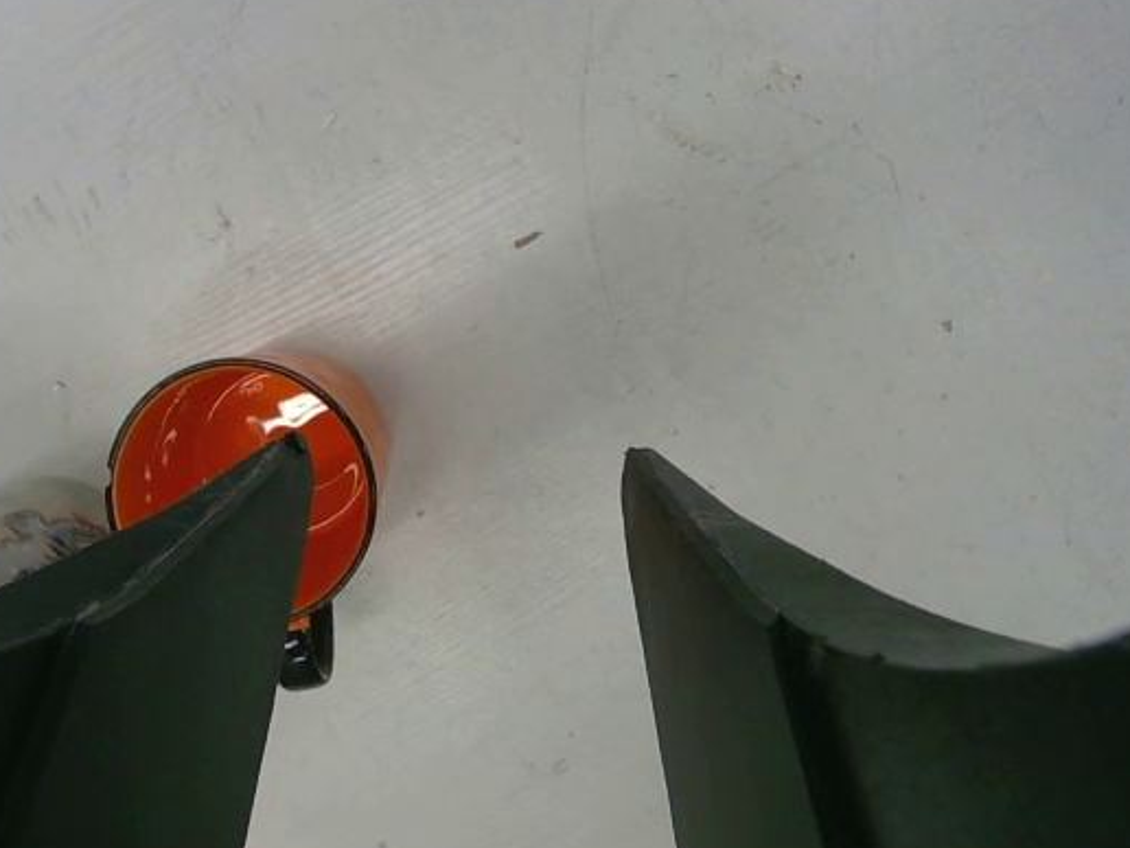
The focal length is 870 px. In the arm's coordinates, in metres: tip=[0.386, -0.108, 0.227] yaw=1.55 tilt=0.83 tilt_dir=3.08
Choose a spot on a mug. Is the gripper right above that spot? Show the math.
Mug: pixel (211, 415)
Where the gripper would land: (462, 376)
Offset right in the image ~ -0.091 m
Offset up in the image ~ -0.011 m
Image right, in the arm's axes = (cos(yaw), sin(yaw)) = (cos(1.55), sin(1.55)) = (0.021, 1.000)
Image up, in the arm's axes = (-sin(yaw), cos(yaw)) = (-1.000, 0.021)
Move = offset right * image right + offset up * image up = -0.091 * (0.021, 1.000) + (-0.011) * (-1.000, 0.021) = (0.009, -0.091) m
New position = tip + move = (0.386, -0.108) + (0.009, -0.091) = (0.395, -0.199) m
Distance to move = sqrt(0.009**2 + (-0.091)**2) = 0.091 m
Lined up (within 0.02 m)? 0.091 >= 0.02, so no
